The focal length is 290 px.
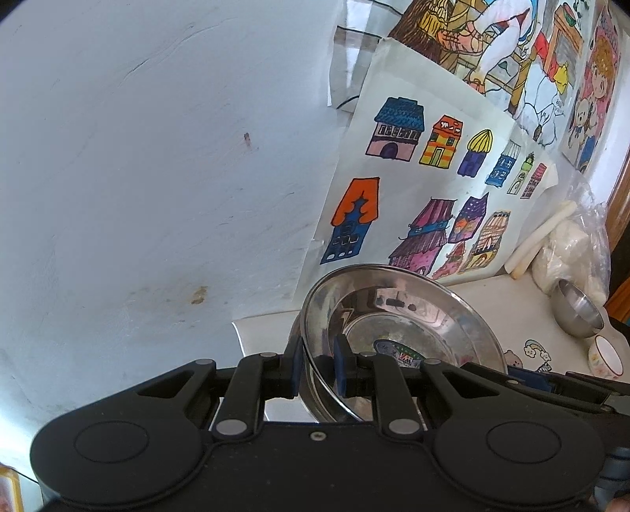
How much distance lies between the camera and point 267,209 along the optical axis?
19.4cm

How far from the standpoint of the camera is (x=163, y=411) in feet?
0.199

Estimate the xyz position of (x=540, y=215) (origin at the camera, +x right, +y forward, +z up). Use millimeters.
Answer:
(395, 406, 100)

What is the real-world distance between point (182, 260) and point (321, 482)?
0.592ft

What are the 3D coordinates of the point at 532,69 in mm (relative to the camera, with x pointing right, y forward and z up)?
(229, 193, 216)

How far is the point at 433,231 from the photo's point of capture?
0.290 meters

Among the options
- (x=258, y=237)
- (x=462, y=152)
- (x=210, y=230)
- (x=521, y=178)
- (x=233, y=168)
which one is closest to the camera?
(x=233, y=168)

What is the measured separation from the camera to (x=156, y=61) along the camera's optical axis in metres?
0.104

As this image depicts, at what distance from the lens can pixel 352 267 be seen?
22.2 cm

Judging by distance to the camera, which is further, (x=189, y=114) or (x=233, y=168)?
(x=233, y=168)

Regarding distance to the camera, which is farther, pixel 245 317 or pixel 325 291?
pixel 245 317

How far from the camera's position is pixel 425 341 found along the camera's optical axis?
0.687 feet

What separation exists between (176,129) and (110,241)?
0.276 feet

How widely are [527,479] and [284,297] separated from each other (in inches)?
9.19

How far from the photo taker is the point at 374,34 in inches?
5.29

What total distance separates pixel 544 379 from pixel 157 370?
330mm

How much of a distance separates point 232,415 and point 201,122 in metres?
0.146

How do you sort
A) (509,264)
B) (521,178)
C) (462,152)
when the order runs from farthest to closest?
(509,264) > (521,178) > (462,152)

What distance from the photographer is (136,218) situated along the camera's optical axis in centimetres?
15.6

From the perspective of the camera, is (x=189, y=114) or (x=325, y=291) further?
(x=325, y=291)

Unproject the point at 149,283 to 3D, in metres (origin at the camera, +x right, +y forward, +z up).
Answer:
(-0.122, 0.189, -0.009)

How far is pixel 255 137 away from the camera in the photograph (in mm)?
158

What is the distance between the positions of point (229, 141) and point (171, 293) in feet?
0.395
